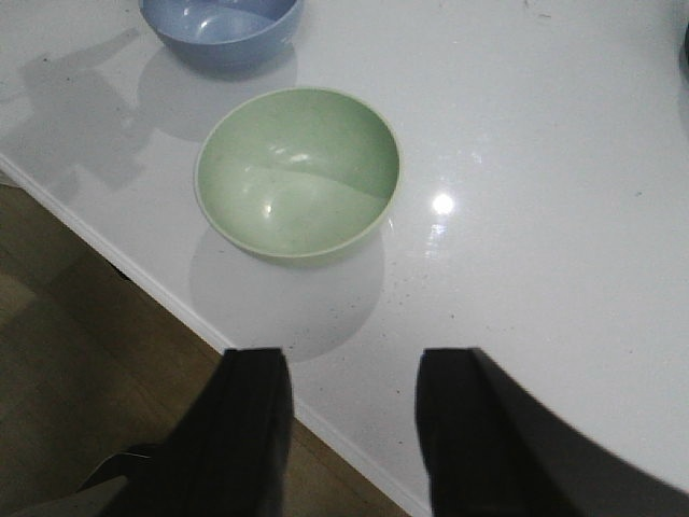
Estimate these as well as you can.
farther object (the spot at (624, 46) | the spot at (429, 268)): the spot at (624, 46)
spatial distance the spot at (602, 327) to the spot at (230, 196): 26.0 centimetres
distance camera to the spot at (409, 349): 34.1 centimetres
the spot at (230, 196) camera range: 36.8 centimetres
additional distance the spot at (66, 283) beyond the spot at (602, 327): 86.1 centimetres
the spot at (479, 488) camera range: 7.4 centimetres
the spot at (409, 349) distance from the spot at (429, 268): 5.9 centimetres
